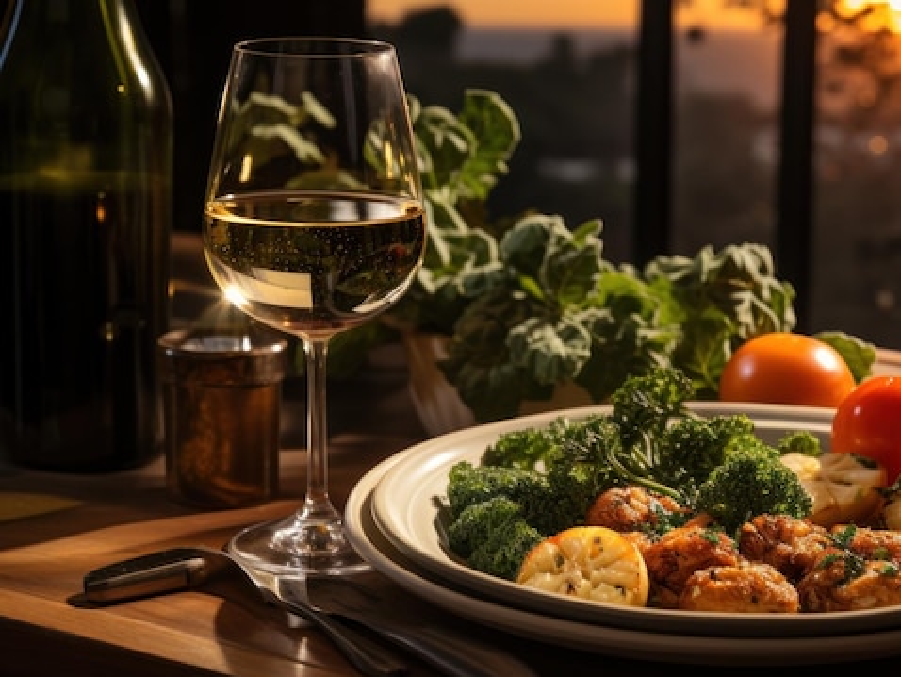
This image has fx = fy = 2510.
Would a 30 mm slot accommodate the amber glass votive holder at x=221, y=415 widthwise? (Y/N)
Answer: N
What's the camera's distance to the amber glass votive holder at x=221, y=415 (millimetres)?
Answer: about 1091 mm
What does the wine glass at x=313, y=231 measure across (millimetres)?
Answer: about 85 mm
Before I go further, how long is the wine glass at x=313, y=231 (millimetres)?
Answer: about 208 mm
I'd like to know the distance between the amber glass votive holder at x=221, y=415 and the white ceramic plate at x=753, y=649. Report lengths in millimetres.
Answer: about 336 mm
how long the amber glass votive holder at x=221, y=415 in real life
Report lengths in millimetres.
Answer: about 76 mm
